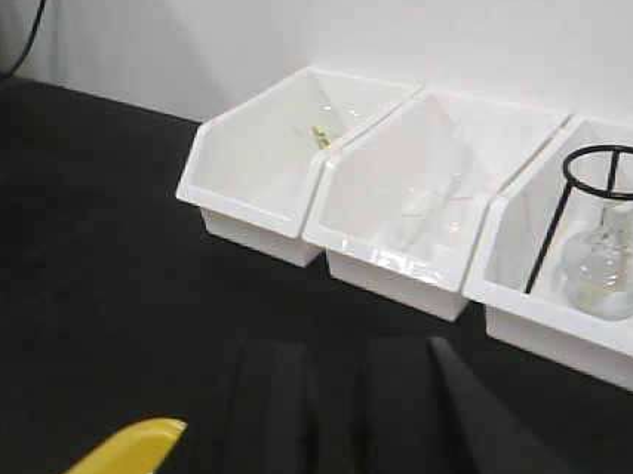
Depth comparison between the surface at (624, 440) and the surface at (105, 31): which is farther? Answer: surface at (105, 31)
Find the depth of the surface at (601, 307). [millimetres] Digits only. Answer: 608
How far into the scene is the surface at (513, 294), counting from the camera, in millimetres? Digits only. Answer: 554
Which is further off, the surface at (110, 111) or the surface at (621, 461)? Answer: surface at (110, 111)
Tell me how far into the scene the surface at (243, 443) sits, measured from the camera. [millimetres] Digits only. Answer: 86
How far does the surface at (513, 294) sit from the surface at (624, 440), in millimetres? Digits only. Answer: 123
